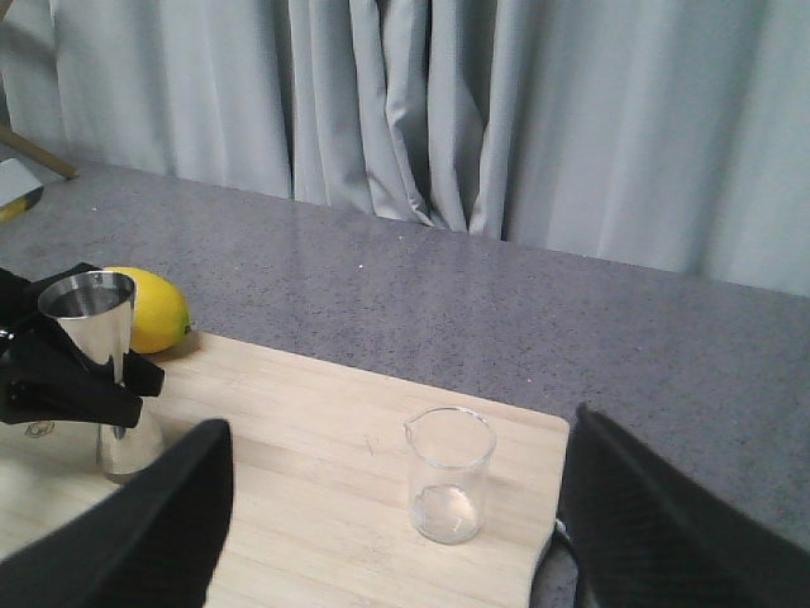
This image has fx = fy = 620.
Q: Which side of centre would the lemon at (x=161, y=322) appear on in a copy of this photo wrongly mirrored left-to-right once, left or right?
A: Right.
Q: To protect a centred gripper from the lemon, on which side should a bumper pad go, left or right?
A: Left.
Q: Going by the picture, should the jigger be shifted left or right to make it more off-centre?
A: Left.
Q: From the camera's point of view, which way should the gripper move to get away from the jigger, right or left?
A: Right.
